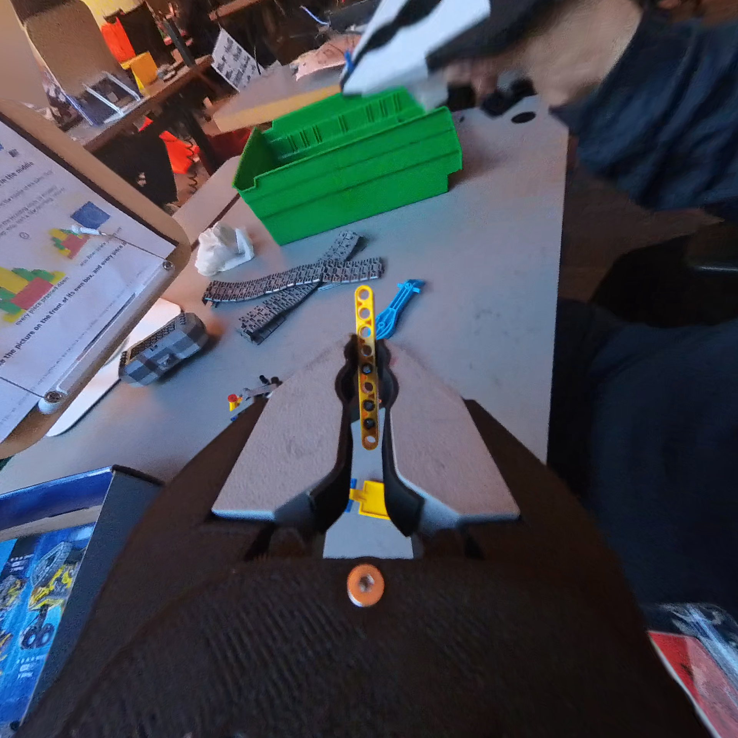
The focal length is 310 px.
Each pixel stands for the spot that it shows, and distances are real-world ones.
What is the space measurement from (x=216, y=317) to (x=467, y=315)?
333mm

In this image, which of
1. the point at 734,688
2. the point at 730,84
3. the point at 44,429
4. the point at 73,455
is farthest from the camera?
the point at 73,455

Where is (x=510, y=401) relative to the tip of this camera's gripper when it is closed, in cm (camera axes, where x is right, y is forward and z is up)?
(11.4, 9.8, -4.2)

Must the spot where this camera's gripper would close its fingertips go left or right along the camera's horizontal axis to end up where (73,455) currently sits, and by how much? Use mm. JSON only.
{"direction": "left", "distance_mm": 341}

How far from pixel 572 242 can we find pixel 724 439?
127.2 centimetres

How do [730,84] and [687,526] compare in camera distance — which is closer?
[687,526]

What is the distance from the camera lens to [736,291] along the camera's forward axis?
0.473 m

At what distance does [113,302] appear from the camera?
0.355m

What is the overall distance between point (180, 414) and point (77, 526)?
129mm

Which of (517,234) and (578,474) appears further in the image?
(517,234)

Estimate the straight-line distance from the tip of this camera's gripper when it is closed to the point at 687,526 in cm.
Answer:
20.4

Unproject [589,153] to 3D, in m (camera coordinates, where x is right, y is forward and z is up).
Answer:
(0.186, 0.261, 0.182)

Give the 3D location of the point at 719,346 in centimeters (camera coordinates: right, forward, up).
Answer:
(23.4, 20.6, 1.5)

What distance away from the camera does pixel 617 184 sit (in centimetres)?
27.8

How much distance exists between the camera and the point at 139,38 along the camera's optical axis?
3.167m

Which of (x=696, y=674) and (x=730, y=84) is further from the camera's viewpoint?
(x=730, y=84)

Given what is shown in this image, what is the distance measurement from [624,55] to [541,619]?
1.116 feet

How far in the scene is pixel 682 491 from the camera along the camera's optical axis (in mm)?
178

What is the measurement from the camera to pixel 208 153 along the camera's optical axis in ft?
7.229

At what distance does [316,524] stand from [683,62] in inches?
14.09

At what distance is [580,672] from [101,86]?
2373 millimetres

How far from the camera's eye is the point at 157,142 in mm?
1927

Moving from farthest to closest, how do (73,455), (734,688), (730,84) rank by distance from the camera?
1. (73,455)
2. (730,84)
3. (734,688)

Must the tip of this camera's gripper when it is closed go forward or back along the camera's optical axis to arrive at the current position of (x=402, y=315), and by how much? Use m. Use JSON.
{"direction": "forward", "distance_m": 0.182}

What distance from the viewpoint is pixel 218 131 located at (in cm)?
304.5

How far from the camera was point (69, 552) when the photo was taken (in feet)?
0.918

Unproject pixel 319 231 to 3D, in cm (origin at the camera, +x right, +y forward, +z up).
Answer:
(-7.5, 47.1, 20.9)
